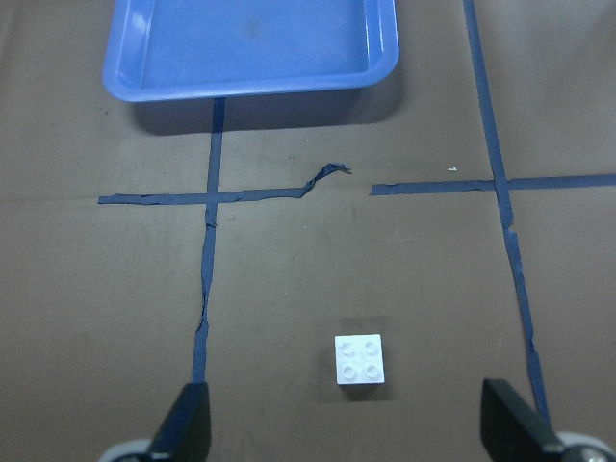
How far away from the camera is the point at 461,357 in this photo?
318 mm

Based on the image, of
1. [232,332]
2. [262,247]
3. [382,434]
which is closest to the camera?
[382,434]

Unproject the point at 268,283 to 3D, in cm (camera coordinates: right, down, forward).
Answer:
(-3.3, 4.1, 35.0)

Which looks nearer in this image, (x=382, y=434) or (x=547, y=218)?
(x=382, y=434)

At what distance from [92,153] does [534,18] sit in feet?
1.403

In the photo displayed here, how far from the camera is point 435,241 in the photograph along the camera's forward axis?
0.350 metres

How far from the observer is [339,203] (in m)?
0.368

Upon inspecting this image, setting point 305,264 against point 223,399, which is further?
point 305,264

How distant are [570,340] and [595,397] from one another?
0.039m

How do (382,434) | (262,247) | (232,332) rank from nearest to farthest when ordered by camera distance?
1. (382,434)
2. (232,332)
3. (262,247)

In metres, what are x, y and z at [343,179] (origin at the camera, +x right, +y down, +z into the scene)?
(0.028, -0.043, 0.375)

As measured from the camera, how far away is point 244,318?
34.2cm

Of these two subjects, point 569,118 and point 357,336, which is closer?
point 357,336

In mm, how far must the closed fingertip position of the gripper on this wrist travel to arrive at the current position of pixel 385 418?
170

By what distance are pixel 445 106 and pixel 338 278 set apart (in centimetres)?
18.1

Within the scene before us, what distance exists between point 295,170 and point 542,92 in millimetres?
225

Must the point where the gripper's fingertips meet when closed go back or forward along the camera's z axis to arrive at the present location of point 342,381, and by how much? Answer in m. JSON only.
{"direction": "forward", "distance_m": 0.141}

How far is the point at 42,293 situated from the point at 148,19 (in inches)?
11.25

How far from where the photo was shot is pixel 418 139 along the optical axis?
15.05 inches

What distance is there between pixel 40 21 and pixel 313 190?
36.0 centimetres

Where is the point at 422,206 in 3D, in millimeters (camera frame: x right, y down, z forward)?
(90, -20, 361)

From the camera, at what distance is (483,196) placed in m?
0.359

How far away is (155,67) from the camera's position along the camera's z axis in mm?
434

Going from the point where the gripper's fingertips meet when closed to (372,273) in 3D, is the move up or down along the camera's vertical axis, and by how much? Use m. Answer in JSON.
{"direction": "up", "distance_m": 0.025}

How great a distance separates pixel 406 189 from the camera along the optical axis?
367mm

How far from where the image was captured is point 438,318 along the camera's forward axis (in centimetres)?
32.9

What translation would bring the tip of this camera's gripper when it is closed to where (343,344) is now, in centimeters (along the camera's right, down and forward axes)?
(1.1, 2.0, 14.8)
